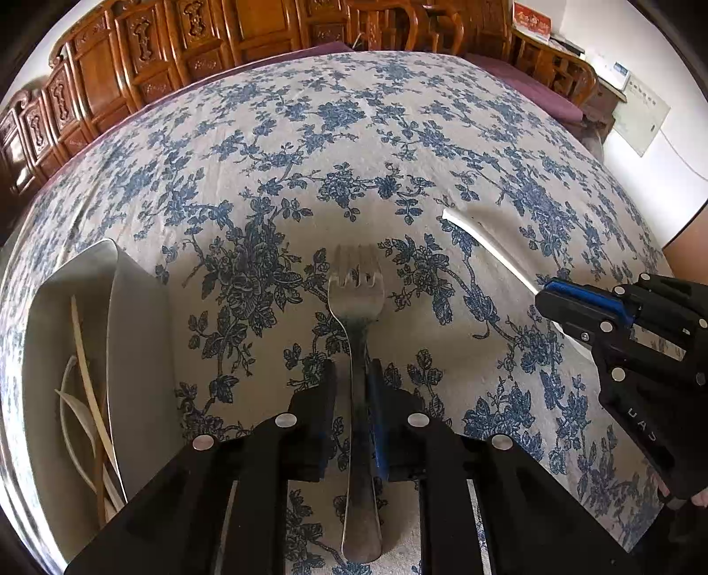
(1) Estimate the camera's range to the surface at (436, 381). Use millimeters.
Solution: Approximately 128 mm
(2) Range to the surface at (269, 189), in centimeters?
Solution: Approximately 18.3 cm
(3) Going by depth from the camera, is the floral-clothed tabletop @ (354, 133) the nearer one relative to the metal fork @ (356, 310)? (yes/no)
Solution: No
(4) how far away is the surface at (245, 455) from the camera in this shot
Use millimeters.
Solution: Approximately 63 mm
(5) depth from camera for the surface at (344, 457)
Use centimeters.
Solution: Approximately 11.3 cm
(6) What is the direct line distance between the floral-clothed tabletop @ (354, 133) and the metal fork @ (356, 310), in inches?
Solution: Approximately 6.9 in
